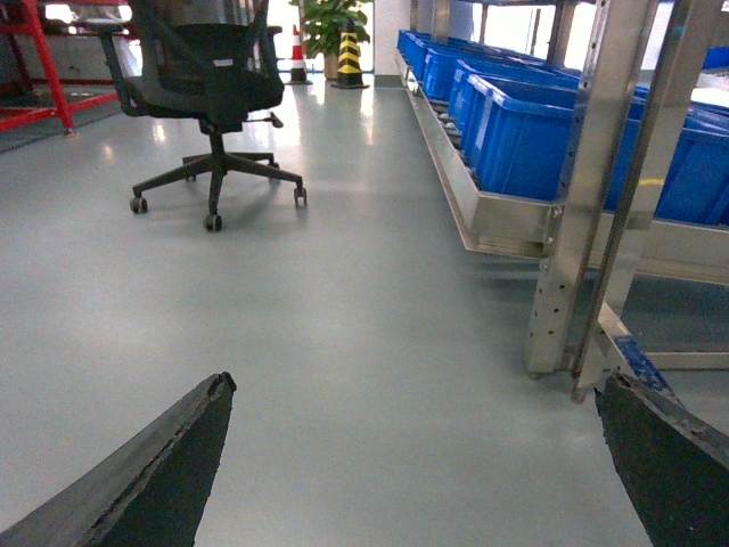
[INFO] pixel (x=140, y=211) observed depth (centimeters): 170.9
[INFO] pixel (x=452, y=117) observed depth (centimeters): 137.9
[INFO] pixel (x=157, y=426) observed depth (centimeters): 8.3
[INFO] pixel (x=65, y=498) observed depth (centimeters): 6.7
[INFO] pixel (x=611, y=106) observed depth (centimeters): 64.2
